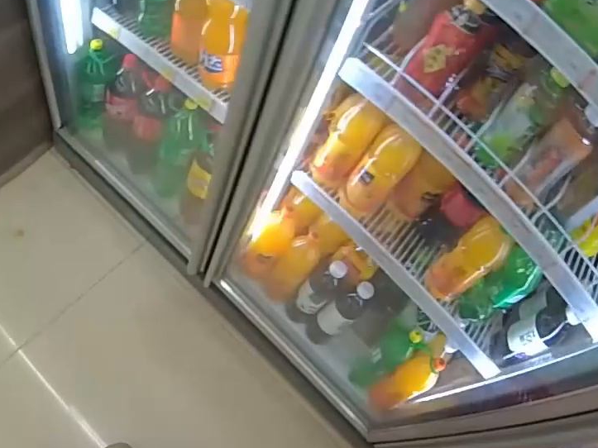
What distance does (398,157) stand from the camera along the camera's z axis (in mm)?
953

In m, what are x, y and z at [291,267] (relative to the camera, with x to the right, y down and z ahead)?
(-0.017, 0.104, 1.239)

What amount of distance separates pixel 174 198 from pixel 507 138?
0.93 m

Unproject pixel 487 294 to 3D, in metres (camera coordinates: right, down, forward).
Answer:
(0.401, 0.136, 1.006)

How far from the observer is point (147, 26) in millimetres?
1123

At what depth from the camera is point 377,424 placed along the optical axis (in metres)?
1.29

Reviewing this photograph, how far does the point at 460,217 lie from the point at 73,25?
3.376 ft

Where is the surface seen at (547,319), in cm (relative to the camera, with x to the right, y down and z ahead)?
(54.1, 18.4, 97.4)

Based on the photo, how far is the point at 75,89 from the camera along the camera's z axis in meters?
1.30

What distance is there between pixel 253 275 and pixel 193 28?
62.5 centimetres

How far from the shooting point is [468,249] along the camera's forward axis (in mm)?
955

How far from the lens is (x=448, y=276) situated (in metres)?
1.02

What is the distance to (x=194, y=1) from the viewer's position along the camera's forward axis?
100.0 cm

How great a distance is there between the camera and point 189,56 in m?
1.09

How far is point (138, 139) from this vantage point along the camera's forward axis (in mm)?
1328
